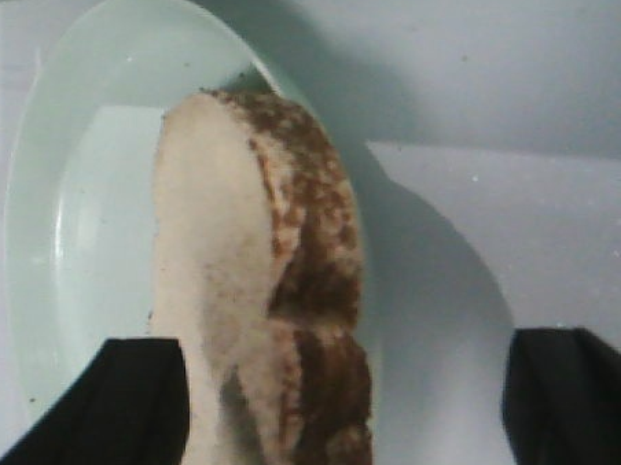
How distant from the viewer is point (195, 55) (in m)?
0.197

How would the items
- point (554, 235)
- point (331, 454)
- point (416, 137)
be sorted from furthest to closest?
point (416, 137), point (554, 235), point (331, 454)

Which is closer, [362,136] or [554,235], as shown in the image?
[554,235]

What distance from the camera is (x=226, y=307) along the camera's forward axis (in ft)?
0.426

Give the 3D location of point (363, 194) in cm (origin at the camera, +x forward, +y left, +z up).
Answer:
(16.6, -1.3, 0.9)

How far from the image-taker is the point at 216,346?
13.3 centimetres

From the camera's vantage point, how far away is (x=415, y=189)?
155 millimetres

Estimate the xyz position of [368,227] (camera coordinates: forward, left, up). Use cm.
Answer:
(16.6, -1.4, 0.1)

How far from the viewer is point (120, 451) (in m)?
0.095

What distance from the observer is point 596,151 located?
4.90 inches

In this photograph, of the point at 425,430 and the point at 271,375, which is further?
the point at 425,430

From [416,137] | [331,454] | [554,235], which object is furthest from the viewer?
[416,137]

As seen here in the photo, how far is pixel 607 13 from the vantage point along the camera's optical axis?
0.396ft

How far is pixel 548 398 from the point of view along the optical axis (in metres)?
0.092

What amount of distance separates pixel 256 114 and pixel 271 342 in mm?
43

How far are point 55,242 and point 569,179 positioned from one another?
8.14 inches

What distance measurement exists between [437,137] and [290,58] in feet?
0.171

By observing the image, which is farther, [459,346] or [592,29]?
[459,346]

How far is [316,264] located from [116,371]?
1.44 inches

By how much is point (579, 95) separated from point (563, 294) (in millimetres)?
38

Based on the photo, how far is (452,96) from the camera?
0.477ft

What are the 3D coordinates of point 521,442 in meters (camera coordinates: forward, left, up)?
(0.103, -0.032, -0.032)

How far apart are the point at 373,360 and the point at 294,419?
2.32 inches
